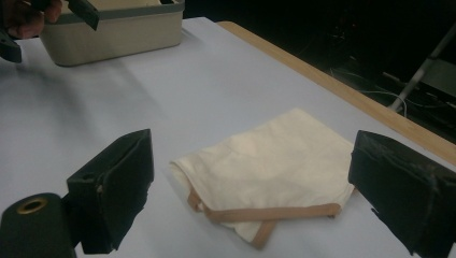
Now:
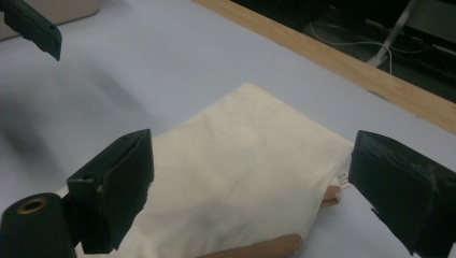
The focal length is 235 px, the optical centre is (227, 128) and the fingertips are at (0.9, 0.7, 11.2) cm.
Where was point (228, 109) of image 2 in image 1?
[284, 124]
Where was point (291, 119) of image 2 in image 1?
[330, 137]
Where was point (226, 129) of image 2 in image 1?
[284, 137]
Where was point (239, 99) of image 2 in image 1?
[292, 118]
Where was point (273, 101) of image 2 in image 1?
[317, 123]
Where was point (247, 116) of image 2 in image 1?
[299, 130]
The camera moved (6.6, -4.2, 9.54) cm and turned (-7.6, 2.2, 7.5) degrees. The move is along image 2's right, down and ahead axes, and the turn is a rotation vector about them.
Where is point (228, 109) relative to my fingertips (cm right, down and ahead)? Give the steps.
In image 1: (284, 124)
Lens distortion: small
Corrected for the turn = (284, 124) rotated by (7.6, -2.2, -7.5) degrees = (272, 86)
Shift in x = 272 - 228 = 44 px
Pixels from centre = 272 - 227 = 45 px
Depth = (focal length * move right - pixels from centre * move ahead) / shift = (235 * 6.6 - 45 * 9.54) / 44 = (1551 - 429.3) / 44 = 1121.7 / 44 = 25.5 cm
Right of the camera = (x - centre x) * depth / focal length = (228 - 227) * 25.5 / 235 = 0.1 cm
Down from the camera = (y - centre y) * depth / focal length = (109 - 128) * 25.5 / 235 = -2.1 cm
Offset = (right, down, depth) - fingertips = (0.1, -2.1, 25.5) - (0.9, 0.7, 11.2) = (-0.8, -2.8, 14.3) cm
Between the fingers? no
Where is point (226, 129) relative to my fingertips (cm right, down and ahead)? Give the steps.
In image 1: (284, 137)
Lens distortion: small
Corrected for the turn = (284, 137) rotated by (7.6, -2.2, -7.5) degrees = (273, 99)
Shift in x = 273 - 226 = 47 px
Pixels from centre = 273 - 227 = 46 px
Depth = (focal length * move right - pixels from centre * move ahead) / shift = (235 * 6.6 - 46 * 9.54) / 47 = (1551 - 438.84) / 47 = 1112.16 / 47 = 23.7 cm
Right of the camera = (x - centre x) * depth / focal length = (226 - 227) * 23.7 / 235 = -0.1 cm
Down from the camera = (y - centre y) * depth / focal length = (129 - 128) * 23.7 / 235 = 0.1 cm
Offset = (right, down, depth) - fingertips = (-0.1, 0.1, 23.7) - (0.9, 0.7, 11.2) = (-1.0, -0.6, 12.5) cm
Between the fingers? no
